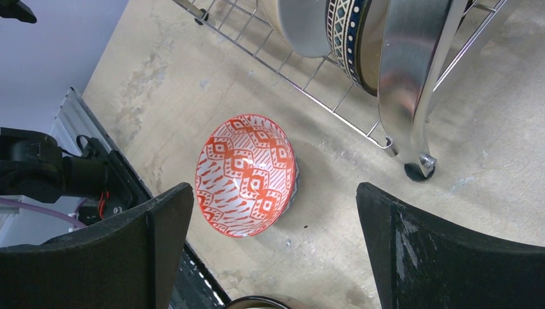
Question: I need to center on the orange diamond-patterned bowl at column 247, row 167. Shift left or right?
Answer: Left.

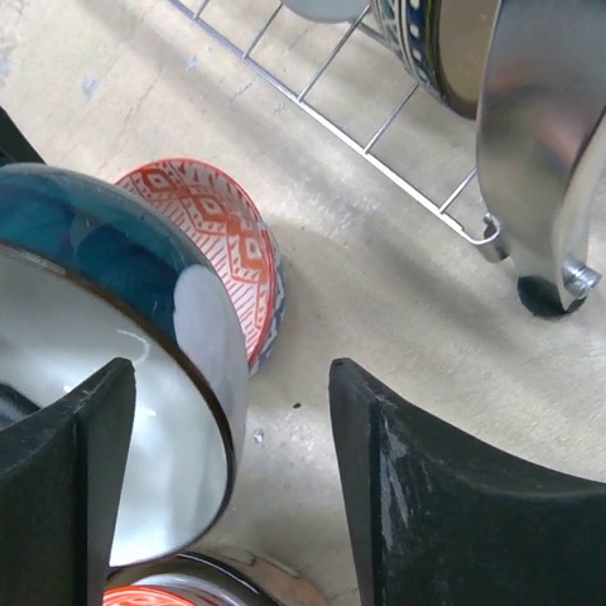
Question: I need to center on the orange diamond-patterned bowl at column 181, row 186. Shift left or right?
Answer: Left.

